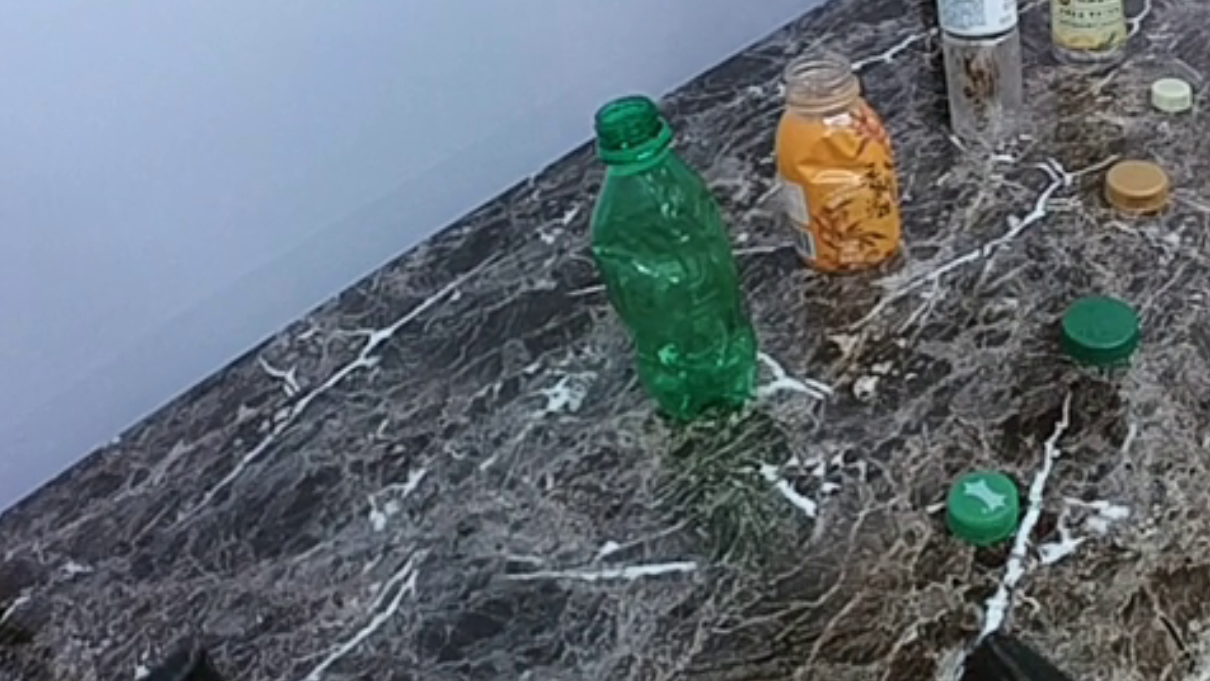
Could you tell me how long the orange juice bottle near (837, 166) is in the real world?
Approximately 125 mm

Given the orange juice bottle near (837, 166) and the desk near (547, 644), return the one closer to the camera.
The desk

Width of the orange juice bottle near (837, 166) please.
Approximately 63 mm

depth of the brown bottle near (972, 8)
Approximately 495 mm

